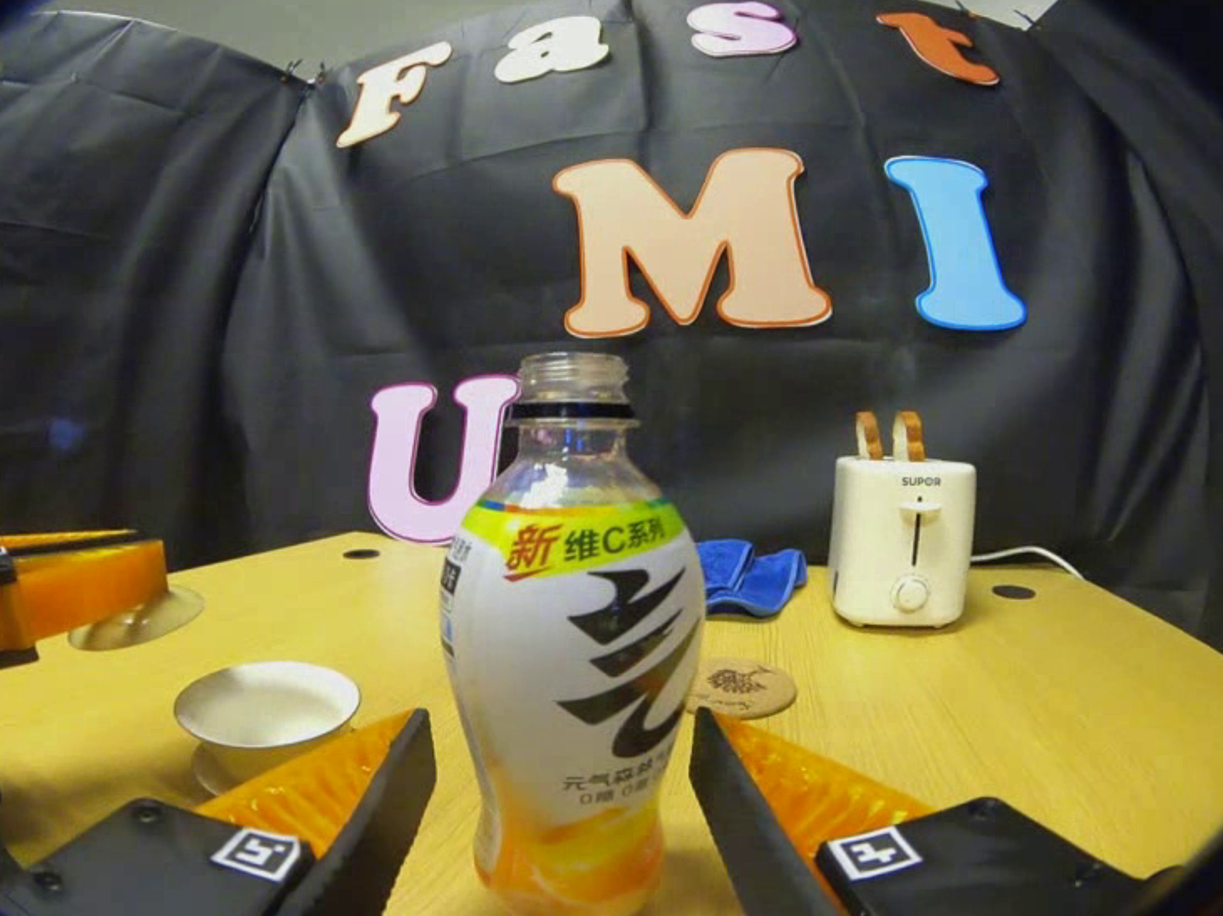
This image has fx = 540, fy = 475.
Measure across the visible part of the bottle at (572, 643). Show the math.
Actual size ≈ 5.9 cm
Opposite edges: (441, 643), (699, 643)
Apparent size = 699 − 441 = 258 px
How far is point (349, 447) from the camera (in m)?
0.874
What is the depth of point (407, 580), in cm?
66.9
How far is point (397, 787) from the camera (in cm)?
10.6
